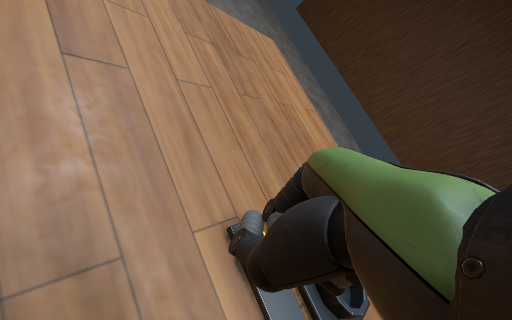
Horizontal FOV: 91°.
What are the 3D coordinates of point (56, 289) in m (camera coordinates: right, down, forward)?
(-0.151, 0.098, 0.191)

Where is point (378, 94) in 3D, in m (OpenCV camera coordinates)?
(3.212, -1.717, 6.624)

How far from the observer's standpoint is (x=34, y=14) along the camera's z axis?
0.304m

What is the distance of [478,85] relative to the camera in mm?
5428

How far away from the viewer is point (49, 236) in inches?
8.07

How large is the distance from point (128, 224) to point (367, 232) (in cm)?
24.6

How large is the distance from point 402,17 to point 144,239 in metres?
7.871

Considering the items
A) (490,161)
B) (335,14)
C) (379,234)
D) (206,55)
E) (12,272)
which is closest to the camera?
(379,234)

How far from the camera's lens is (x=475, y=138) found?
550.5 cm

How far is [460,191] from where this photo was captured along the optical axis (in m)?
0.061

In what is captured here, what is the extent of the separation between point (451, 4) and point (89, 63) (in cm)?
775.4

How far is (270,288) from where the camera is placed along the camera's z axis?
0.360 feet

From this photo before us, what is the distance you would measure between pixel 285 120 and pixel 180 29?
316 millimetres

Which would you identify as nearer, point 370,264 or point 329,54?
point 370,264

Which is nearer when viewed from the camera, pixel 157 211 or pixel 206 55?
pixel 157 211

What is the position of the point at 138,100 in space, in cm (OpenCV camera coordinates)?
(-16.1, -8.1, 34.6)

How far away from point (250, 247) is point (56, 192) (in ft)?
0.657

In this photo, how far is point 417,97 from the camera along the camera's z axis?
6107mm

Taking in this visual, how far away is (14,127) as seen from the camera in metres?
0.228

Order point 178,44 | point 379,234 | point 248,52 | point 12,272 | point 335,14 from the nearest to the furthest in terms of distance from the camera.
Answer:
point 379,234 < point 12,272 < point 178,44 < point 248,52 < point 335,14

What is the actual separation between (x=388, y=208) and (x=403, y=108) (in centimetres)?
733.2

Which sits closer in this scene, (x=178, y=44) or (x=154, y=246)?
(x=154, y=246)

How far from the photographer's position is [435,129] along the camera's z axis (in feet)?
19.444
